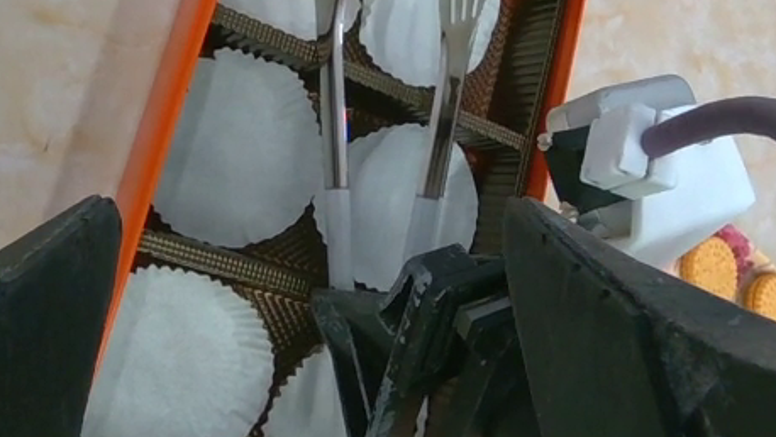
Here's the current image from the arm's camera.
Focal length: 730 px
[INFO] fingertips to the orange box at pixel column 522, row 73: 301 mm
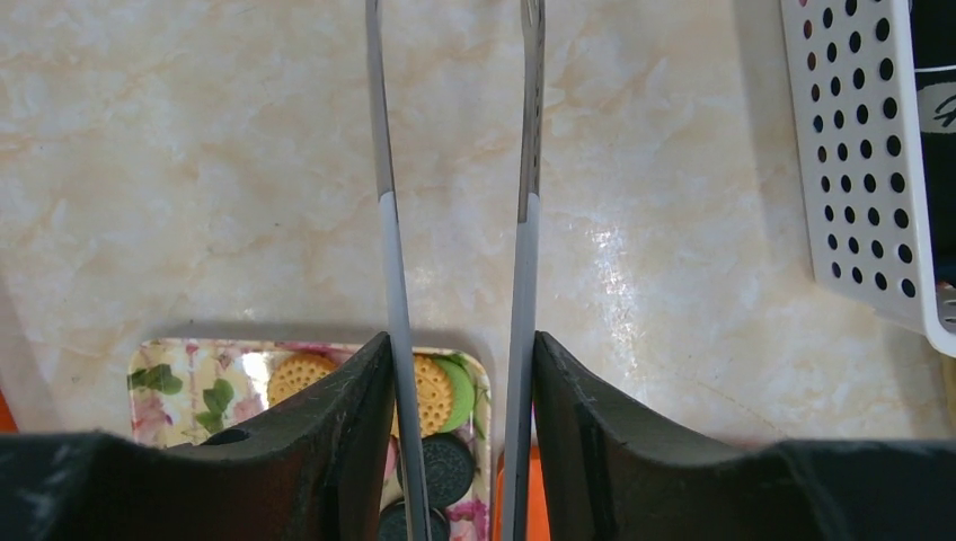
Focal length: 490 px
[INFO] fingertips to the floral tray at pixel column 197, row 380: 228 mm
